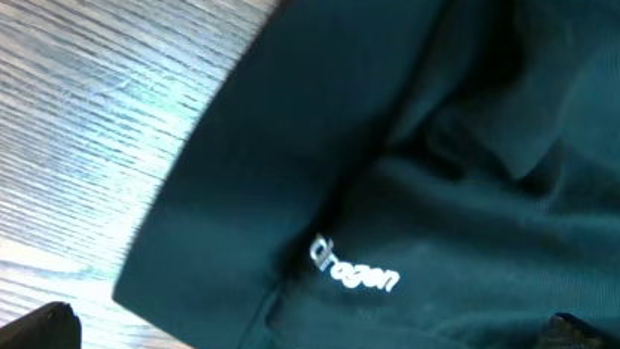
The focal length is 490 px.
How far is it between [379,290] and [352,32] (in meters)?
0.082

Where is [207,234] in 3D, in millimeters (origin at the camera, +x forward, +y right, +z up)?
(188, -39, -23)

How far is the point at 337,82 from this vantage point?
0.493 feet

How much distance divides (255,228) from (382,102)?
69 millimetres

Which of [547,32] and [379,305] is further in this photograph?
[379,305]

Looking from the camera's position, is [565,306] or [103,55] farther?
[565,306]

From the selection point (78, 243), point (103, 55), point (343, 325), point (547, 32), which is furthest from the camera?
point (78, 243)

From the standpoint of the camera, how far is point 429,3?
0.136m

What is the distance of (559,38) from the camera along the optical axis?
0.123 meters

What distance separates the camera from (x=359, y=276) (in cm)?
15.5

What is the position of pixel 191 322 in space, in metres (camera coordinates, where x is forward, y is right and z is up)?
(0.218, -0.053, -0.066)

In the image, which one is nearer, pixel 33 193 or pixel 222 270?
pixel 33 193

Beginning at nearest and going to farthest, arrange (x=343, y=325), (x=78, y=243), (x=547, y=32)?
(x=547, y=32) → (x=343, y=325) → (x=78, y=243)

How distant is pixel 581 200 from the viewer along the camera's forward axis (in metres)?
0.153

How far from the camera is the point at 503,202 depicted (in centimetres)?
15.1

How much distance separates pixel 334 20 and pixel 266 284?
113 millimetres

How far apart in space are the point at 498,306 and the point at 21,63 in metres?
0.177

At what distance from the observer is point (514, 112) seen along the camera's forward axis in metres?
0.135

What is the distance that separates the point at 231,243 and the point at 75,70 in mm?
83

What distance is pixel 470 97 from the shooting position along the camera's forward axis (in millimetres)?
142

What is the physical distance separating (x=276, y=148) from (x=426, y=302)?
73mm

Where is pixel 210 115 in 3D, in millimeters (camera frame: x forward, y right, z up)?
(158, -32, 19)

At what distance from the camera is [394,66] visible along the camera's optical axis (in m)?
0.147
